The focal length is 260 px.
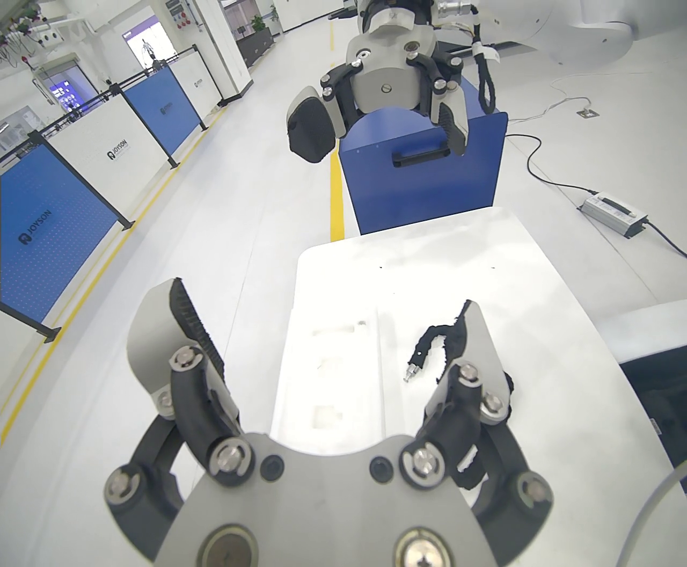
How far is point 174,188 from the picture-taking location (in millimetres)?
3268

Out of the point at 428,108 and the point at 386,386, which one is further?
the point at 386,386

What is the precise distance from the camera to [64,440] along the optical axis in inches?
53.73

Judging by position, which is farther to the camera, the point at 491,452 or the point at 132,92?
the point at 132,92

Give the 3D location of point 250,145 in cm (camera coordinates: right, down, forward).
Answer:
(-104.6, -190.3, 335.9)

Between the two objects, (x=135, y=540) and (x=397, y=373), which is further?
(x=397, y=373)

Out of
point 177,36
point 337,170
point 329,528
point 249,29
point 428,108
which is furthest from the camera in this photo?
point 249,29

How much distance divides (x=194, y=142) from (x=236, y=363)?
14.859ft

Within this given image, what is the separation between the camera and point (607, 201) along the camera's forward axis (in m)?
1.202

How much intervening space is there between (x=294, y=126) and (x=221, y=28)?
6883 millimetres

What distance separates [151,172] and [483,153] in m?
4.218

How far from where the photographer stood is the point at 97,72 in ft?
13.379

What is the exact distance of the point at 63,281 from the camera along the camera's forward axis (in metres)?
2.377

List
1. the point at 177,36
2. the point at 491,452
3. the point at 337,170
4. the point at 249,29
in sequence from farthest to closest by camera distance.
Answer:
the point at 249,29, the point at 177,36, the point at 337,170, the point at 491,452

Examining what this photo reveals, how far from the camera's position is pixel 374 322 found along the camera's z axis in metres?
0.540

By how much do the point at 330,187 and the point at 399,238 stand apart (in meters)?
1.596

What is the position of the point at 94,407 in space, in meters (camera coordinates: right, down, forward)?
(-1.414, 0.717, 1.452)

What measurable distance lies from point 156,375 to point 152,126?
4850mm

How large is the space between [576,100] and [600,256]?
1791 mm

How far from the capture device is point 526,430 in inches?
14.95

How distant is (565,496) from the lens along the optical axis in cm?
31.7

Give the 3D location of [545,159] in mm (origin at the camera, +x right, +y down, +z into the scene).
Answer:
(1445, -864, 1624)

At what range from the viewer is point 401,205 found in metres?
0.770
